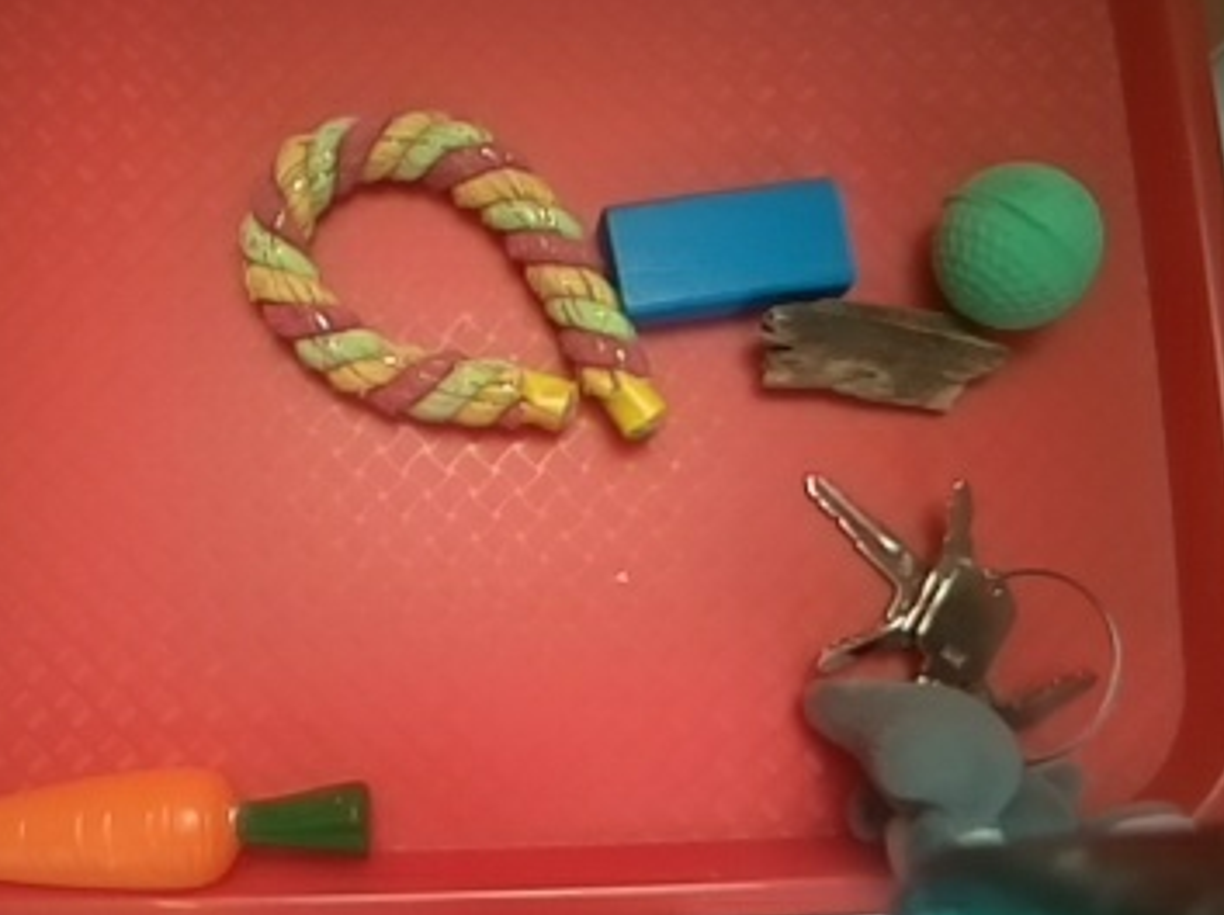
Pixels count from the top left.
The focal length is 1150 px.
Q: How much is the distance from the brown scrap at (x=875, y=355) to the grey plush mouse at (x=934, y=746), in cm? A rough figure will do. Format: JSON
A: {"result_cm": 10}
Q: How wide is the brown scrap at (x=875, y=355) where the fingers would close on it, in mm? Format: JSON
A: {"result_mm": 24}
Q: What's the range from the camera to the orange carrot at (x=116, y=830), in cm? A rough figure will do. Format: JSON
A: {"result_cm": 26}
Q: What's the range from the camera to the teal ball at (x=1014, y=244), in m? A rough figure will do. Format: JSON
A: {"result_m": 0.27}
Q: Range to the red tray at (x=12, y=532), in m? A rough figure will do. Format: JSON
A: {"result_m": 0.29}
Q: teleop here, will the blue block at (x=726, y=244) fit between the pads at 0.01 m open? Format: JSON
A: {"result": false}
